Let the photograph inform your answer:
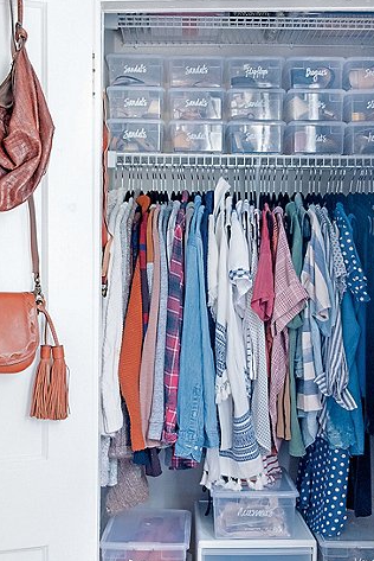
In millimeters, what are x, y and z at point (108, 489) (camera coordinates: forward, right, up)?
(2387, -257, -682)

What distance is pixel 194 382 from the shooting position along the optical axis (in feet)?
7.05

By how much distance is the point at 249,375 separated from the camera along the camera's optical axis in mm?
2183

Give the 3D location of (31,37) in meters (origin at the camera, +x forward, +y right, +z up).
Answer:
(1.64, -0.35, 0.54)

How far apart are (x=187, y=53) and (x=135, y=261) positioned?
880 millimetres

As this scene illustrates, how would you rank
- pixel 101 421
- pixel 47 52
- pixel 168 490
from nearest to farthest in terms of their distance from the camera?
pixel 47 52 < pixel 101 421 < pixel 168 490

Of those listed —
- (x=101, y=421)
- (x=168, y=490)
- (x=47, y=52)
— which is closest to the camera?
(x=47, y=52)

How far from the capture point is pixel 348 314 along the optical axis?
2.21 m

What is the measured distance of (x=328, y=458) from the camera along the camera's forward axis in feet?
7.39

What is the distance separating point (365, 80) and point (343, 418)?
107 cm

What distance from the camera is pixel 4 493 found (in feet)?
5.29

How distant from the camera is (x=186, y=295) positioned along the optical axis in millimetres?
2187

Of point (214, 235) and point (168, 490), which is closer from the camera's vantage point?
point (214, 235)

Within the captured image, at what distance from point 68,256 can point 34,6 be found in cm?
56

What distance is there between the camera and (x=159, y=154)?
227 cm

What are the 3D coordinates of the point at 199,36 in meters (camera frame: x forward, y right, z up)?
(2.53, 0.04, 0.85)

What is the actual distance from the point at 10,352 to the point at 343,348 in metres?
1.08

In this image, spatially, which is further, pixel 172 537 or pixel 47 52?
pixel 172 537

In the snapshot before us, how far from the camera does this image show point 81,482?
166 centimetres

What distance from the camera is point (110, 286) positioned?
2.19 m

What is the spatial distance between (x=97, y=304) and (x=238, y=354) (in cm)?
57

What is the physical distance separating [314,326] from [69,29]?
111 centimetres
